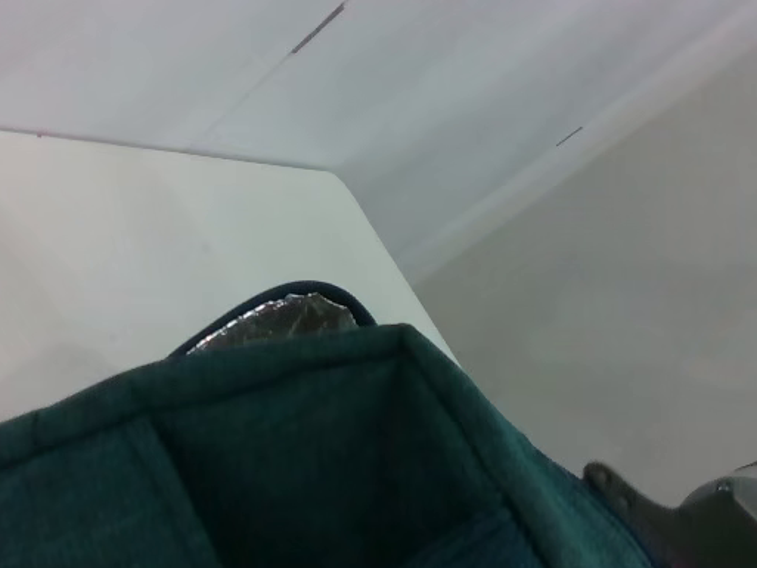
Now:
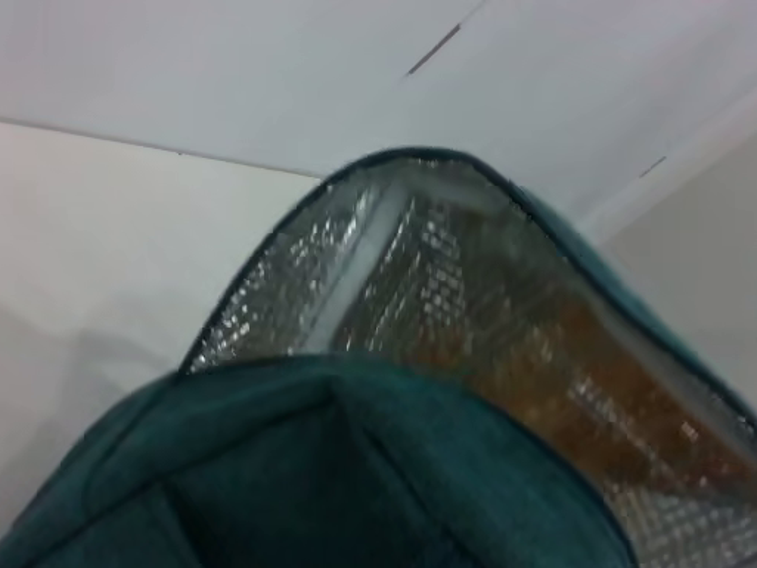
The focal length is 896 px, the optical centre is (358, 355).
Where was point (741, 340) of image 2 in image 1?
[655, 307]
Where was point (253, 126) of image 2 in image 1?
[121, 107]
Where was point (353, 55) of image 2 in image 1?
[225, 37]
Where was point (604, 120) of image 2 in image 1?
[511, 94]
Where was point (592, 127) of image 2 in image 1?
[499, 101]
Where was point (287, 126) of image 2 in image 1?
[160, 106]
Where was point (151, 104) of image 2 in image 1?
out of view
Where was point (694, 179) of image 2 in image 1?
[614, 146]
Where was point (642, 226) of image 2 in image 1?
[563, 192]
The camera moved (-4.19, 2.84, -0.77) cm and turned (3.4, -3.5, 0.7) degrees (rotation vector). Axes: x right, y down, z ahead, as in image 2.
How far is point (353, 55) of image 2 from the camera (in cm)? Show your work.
In image 1: (225, 37)
Lens distortion: small
Without the rotation = (225, 37) rotated by (-3.4, 3.5, -0.7) degrees = (279, 99)
Disparity in x = 279 - 353 = -74 px
Pixels from centre = 279 - 358 = -79 px
Depth = (focal length · move right - pixels from centre · move ahead) / disparity = (896 · (-4.19) - (-79) · (-0.77)) / (-74) = (-3754.24 - 60.83) / (-74) = -3815.07 / (-74) = 51.6 cm
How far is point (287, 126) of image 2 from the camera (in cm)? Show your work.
In image 1: (160, 106)
Lens distortion: small
Without the rotation = (160, 106) rotated by (-3.4, 3.5, -0.7) degrees = (217, 167)
Disparity in x = 217 - 287 = -70 px
Pixels from centre = 217 - 358 = -141 px
Depth = (focal length · move right - pixels from centre · move ahead) / disparity = (896 · (-4.19) - (-141) · (-0.77)) / (-70) = (-3754.24 - 108.57) / (-70) = -3862.81 / (-70) = 55.2 cm
